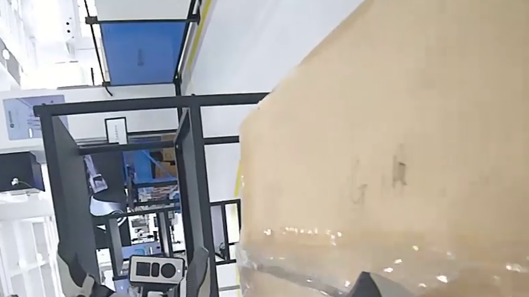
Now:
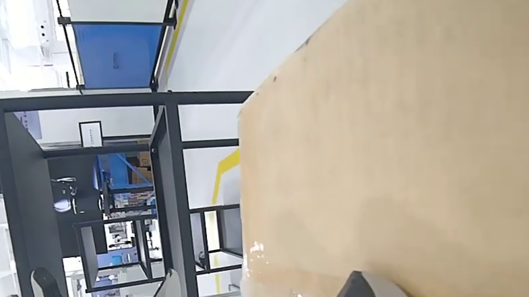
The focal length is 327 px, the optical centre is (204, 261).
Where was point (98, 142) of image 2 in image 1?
[123, 138]
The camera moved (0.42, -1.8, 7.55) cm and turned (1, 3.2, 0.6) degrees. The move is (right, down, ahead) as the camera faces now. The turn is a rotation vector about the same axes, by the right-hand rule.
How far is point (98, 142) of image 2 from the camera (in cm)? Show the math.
Same point in image 1: (123, 138)
Lens distortion: small
Corrected for the turn = (123, 138) rotated by (-1, -3.2, -0.6) degrees = (103, 144)
Disparity in x = 103 - 98 = 5 px, too small to triangulate
Depth ≈ 295.2 cm
